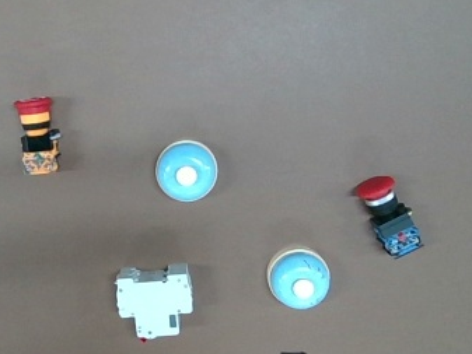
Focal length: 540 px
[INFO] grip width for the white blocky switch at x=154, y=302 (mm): 79
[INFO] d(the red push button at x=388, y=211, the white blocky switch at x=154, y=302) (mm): 253
